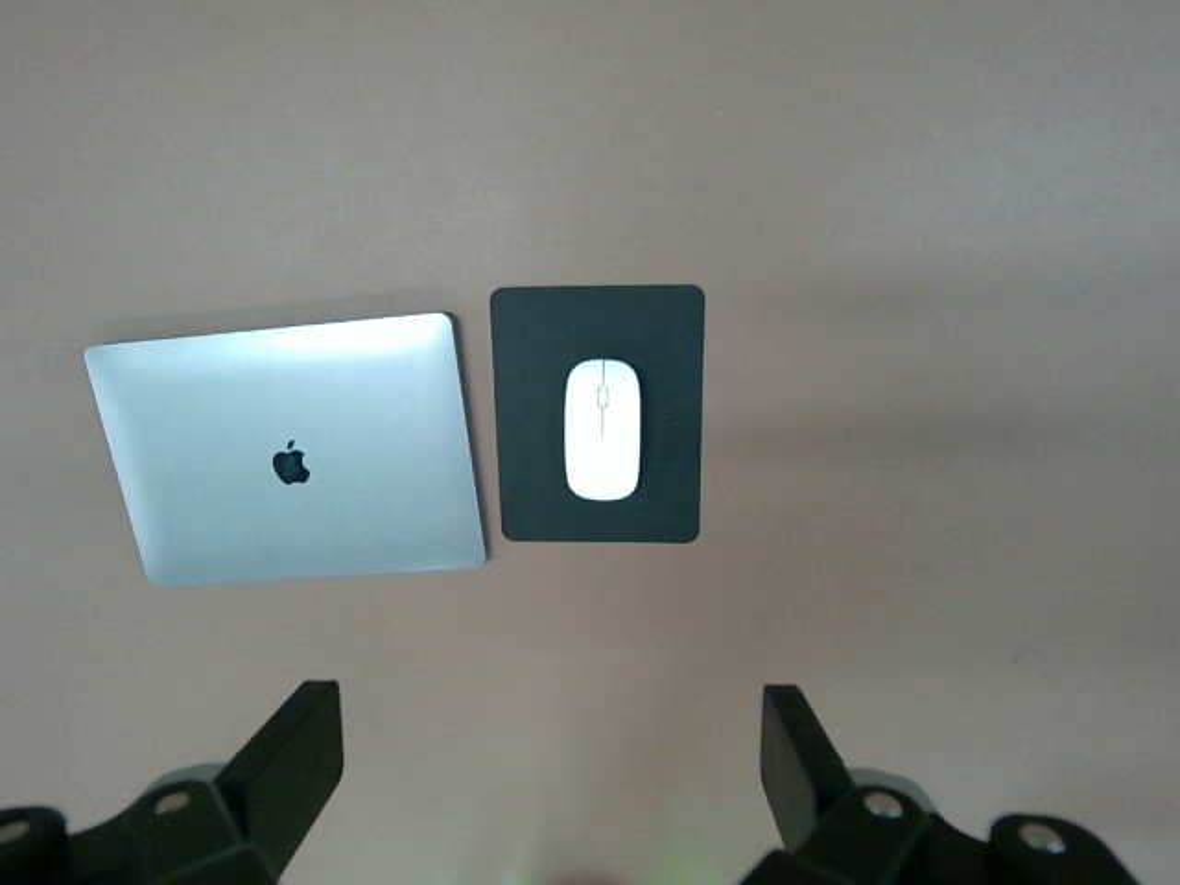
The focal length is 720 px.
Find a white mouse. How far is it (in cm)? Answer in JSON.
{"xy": [603, 404], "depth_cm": 54.2}
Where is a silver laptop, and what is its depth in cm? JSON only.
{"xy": [301, 450], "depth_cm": 57.8}
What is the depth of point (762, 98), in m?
0.502
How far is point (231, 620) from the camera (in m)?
0.630
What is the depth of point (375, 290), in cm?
54.9
